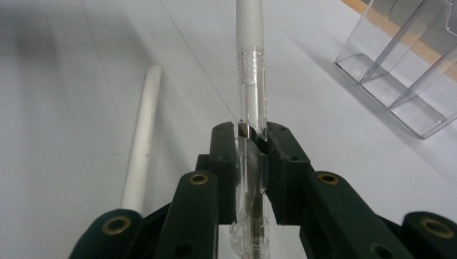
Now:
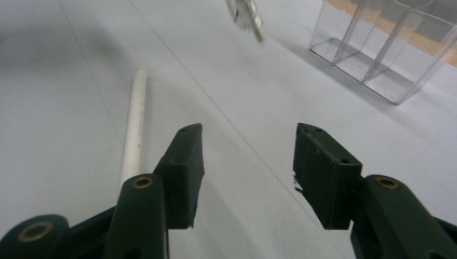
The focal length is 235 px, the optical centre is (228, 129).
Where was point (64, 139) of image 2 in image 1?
[65, 136]
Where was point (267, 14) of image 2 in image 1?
[294, 17]
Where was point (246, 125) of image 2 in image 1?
hidden
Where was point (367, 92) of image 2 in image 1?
[393, 120]
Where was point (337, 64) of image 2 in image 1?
[364, 84]
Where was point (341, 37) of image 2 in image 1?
[371, 55]
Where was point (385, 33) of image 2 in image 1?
[426, 62]
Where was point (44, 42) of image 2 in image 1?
[52, 19]
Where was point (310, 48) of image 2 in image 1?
[337, 61]
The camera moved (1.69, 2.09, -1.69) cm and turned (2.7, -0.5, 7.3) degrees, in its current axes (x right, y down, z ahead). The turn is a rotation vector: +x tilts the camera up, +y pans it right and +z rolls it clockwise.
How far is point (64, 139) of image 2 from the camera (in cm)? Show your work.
Match in image 1: (65, 136)
Lens distortion: small
Corrected for the turn = (65, 136) rotated by (-2.7, 0.5, -7.3) degrees = (70, 168)
Parallax in y = 168 - 139 = 29 px
Pixels from centre = 168 - 129 = 39 px
Depth = (focal length * move down - pixels from centre * move ahead) / parallax = (235 * 2.09 - 39 * (-1.69)) / 29 = (491.15 - (-65.91)) / 29 = 557.06 / 29 = 19.2 cm
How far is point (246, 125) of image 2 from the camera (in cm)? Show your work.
Match in image 1: hidden, so can't triangulate
Depth ~ 21.6 cm
